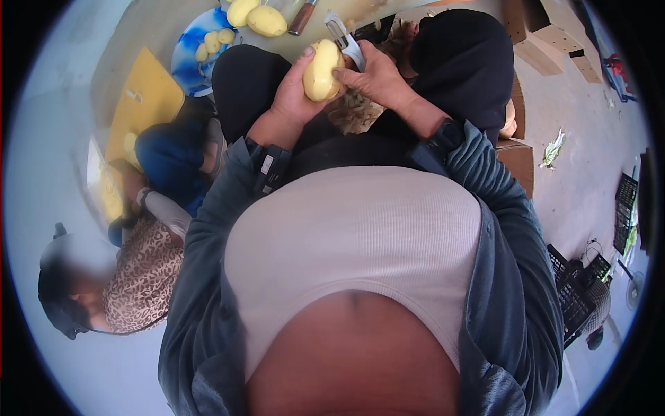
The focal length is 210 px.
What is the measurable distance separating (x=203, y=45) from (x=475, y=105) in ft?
3.152

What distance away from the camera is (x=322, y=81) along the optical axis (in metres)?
0.273

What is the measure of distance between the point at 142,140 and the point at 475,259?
798 millimetres

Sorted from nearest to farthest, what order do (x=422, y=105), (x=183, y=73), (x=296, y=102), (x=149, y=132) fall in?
(x=422, y=105) < (x=296, y=102) < (x=149, y=132) < (x=183, y=73)

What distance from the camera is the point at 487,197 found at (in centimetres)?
22.1

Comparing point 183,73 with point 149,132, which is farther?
point 183,73

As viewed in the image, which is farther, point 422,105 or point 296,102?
point 296,102

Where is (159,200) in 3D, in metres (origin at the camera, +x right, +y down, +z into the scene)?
(-0.443, -0.004, 0.425)

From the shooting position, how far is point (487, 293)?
0.369 ft

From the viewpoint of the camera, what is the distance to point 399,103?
0.243 meters

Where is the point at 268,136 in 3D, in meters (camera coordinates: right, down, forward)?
(-0.086, -0.094, 0.284)

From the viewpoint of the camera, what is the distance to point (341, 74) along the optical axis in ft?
0.845

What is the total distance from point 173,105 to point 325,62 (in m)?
0.497

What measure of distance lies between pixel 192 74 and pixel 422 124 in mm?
892

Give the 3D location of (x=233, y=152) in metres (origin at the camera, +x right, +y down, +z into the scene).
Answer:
(-0.136, -0.071, 0.274)

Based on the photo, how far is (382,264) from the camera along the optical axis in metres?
0.142

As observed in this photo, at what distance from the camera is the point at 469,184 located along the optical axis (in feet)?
0.756

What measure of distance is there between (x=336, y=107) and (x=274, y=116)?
38.9 cm

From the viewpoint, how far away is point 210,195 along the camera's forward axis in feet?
0.923

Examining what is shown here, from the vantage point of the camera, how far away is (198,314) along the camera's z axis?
0.155 m

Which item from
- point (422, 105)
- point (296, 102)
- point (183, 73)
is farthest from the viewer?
point (183, 73)

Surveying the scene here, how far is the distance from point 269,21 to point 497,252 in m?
0.550
